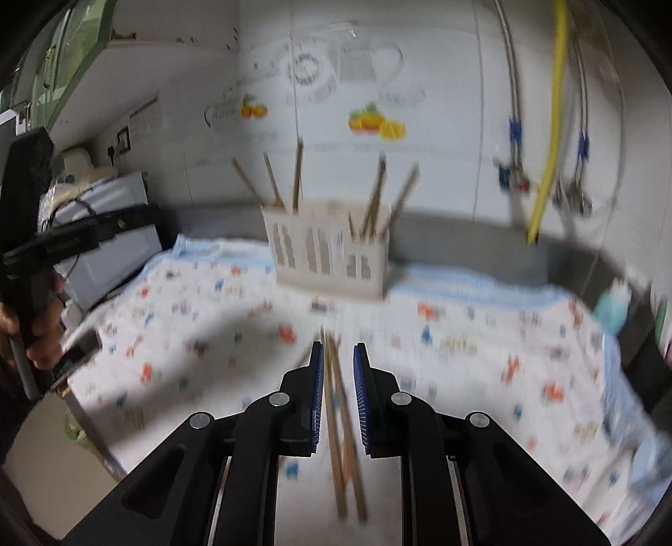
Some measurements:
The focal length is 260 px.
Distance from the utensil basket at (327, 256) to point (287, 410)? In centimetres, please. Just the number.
32.0

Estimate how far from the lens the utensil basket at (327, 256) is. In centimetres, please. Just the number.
38.3

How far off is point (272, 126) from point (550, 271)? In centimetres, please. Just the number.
62.0

